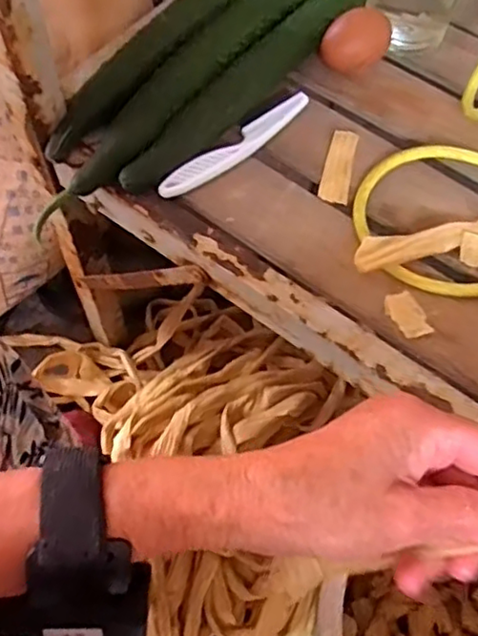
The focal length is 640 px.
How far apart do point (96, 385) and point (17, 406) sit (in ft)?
1.257

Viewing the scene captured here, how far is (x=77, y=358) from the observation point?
2.413 feet

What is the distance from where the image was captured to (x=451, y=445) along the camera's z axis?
0.243 m

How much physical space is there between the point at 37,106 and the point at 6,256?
287mm

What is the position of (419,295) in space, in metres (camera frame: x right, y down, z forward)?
(0.115, -0.015, 0.407)

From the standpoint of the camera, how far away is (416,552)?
0.245 meters

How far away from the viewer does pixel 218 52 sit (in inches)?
18.35

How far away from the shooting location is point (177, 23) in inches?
18.59

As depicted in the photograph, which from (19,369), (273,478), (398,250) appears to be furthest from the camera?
(398,250)

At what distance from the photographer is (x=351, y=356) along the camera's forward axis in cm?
39.1

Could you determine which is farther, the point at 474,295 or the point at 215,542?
the point at 474,295

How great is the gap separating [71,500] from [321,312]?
22.2cm

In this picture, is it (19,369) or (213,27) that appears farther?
(213,27)

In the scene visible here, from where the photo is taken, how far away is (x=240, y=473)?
229mm

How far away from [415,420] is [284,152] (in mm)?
269

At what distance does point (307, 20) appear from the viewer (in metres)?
0.485

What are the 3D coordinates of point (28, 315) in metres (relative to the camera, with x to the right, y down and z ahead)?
(-0.262, -0.003, 0.799)

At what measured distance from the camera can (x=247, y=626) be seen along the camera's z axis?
1.992 ft

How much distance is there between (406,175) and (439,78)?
114 mm

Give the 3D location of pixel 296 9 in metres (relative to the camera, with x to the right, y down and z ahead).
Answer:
(0.044, -0.237, 0.493)

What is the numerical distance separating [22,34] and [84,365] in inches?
16.41

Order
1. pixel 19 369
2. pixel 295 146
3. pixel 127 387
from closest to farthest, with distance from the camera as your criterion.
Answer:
pixel 19 369 < pixel 295 146 < pixel 127 387

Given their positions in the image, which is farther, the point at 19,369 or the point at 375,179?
the point at 375,179
